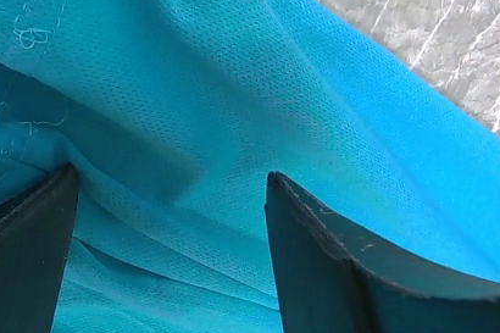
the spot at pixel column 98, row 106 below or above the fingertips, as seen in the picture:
above
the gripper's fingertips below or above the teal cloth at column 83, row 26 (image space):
below
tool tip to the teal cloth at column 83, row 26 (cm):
5.5
